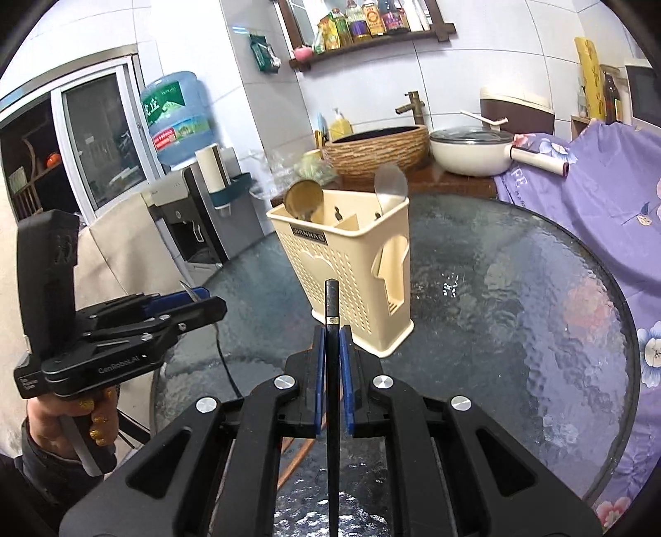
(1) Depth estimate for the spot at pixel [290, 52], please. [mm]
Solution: Approximately 919mm
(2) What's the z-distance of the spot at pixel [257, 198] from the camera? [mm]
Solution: Approximately 1053mm
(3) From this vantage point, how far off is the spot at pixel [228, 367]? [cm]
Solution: Approximately 30.3cm
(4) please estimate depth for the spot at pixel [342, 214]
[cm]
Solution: Approximately 28.3cm
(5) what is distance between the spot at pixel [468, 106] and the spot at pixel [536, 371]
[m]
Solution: Approximately 1.073m
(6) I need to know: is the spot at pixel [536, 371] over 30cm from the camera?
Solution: No
